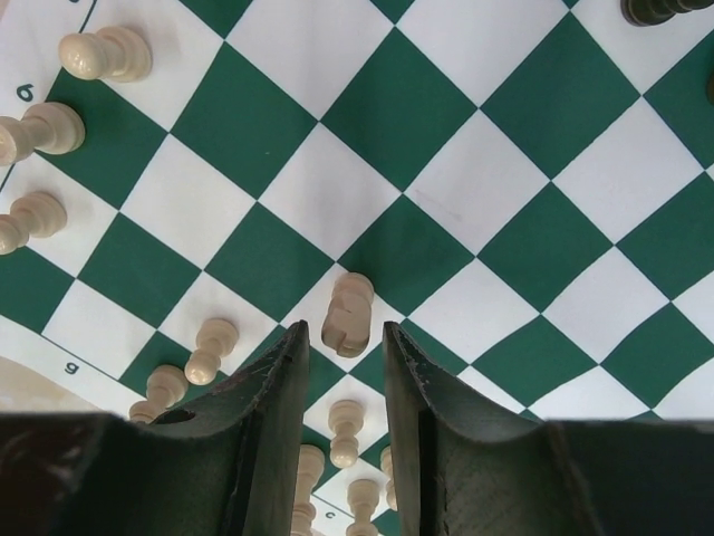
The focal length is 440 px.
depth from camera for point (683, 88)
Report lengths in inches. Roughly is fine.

5 inches or so.

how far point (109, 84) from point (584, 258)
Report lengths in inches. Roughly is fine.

Around 7 inches.

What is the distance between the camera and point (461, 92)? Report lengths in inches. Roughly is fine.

6 inches, roughly.

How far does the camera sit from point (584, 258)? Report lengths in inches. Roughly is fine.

Point (584, 258) sits about 6 inches away.

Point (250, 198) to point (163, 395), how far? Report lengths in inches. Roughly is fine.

About 4 inches apart.

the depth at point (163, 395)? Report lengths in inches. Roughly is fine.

The camera is 7 inches from point (163, 395).

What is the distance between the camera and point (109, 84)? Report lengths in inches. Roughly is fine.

About 6 inches.

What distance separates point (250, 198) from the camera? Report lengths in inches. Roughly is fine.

Somewhere near 6 inches.

